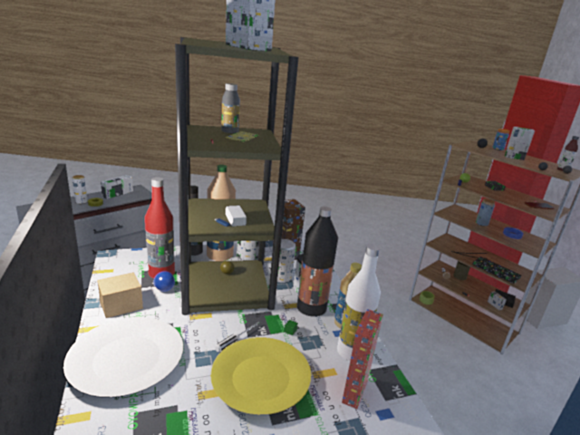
How much more remote from the camera is point 288,224 than the plate at pixel 260,375 (millimeters)? Reply in plain English.
I'd say 391 mm.
Relative to the camera, is the can at pixel 286,261 nearer than the box at pixel 120,294?
no
Find the distance between the ball at pixel 164,281 and the camera. I need it in millimeters. Reply in plain English.
About 1160 mm.
From the camera's point of view, which is nearer: point 558,91 or point 320,248? Reply in plain English.
Point 320,248 is in front.
Could you estimate how much farther point 171,278 is from the camera than point 82,342 (millimeters)? Reply in plain English.
Depth difference is 205 mm.
Camera distance of point 240,262 (millimeters)? Reply in plain English.
Roughly 1337 mm from the viewpoint.
